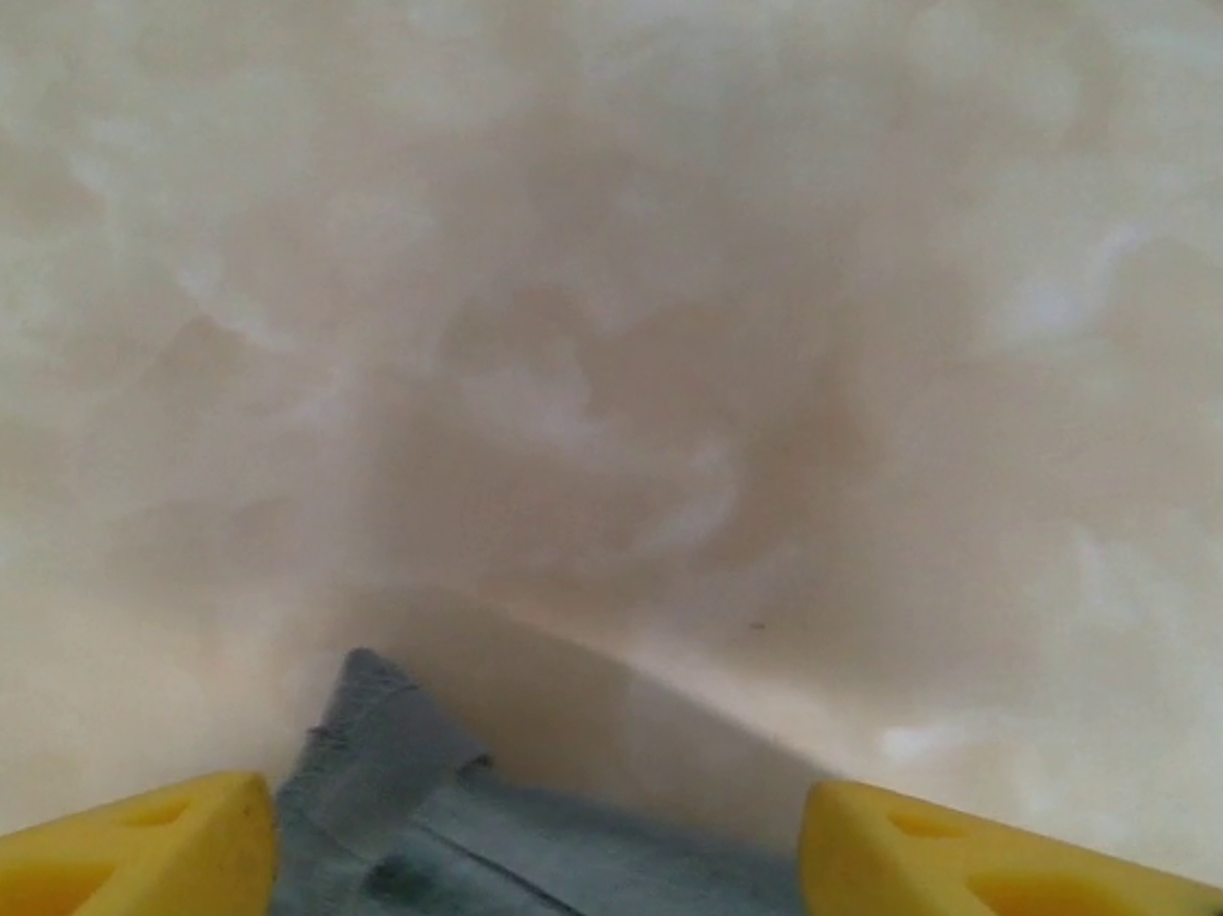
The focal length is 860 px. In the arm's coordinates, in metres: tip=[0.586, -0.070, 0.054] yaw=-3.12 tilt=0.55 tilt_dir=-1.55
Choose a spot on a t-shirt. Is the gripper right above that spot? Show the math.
T-shirt: at (408, 860)
Where the gripper would land: (540, 762)
Offset right in the image ≈ -0.017 m
Offset up in the image ≈ -0.012 m
Image right, in the arm's axes = (cos(yaw), sin(yaw)) = (cos(-3.12), sin(-3.12)) = (-1.000, -0.022)
Image up, in the arm's axes = (-sin(yaw), cos(yaw)) = (0.022, -1.000)
Move = offset right × image right + offset up × image up = -0.017 × (-1.000, -0.022) + (-0.012) × (0.022, -1.000) = (0.017, 0.012) m
Target = tip + move = (0.586, -0.070) + (0.017, 0.012) = (0.603, -0.058) m
Distance to move = √(0.017² + 0.012²) = 0.021 m
Lined up (within 0.02 m)? 0.021 ≥ 0.02, so no
